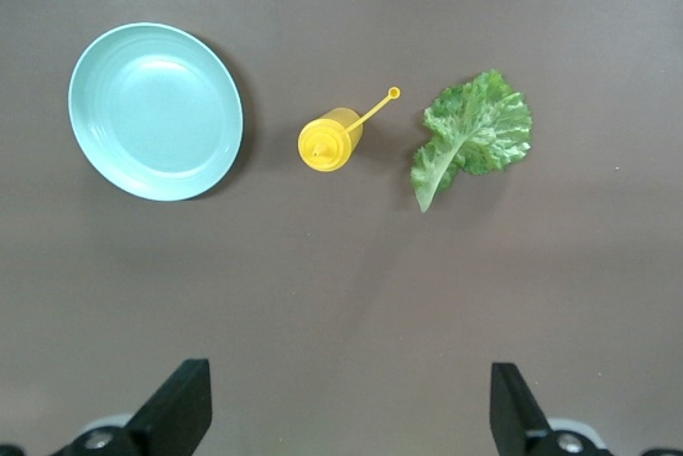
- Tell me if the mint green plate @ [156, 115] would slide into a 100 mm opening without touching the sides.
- Nope
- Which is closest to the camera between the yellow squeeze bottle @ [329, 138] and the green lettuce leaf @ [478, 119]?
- The yellow squeeze bottle
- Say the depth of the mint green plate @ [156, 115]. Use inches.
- 22.0 in
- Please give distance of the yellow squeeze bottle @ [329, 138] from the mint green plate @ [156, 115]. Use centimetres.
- 26.8 cm
